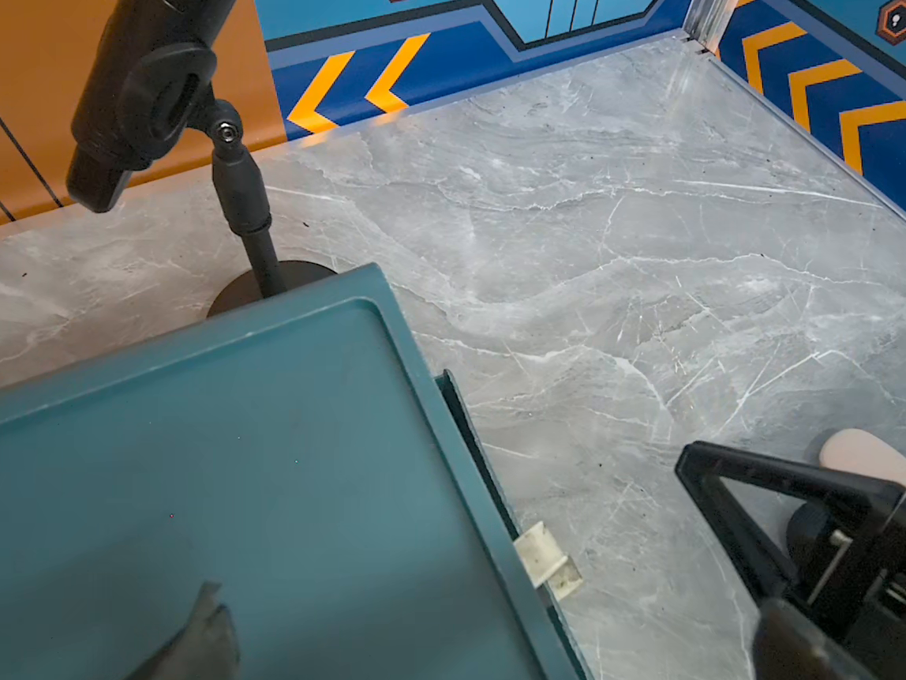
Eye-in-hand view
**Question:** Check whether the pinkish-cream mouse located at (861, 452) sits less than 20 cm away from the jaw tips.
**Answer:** No.

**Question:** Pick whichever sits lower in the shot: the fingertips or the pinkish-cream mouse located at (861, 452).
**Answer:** The fingertips.

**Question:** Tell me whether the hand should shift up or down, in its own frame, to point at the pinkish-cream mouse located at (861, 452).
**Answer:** Down.

